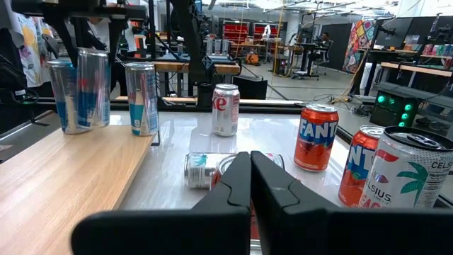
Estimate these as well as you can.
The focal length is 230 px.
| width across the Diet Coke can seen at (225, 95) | 6 cm |
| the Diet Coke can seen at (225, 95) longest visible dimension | 12 cm |
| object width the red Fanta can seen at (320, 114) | 6 cm |
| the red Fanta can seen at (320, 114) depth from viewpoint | 41 cm |
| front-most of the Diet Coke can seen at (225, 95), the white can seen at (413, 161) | the white can |
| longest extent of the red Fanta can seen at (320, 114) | 13 cm |
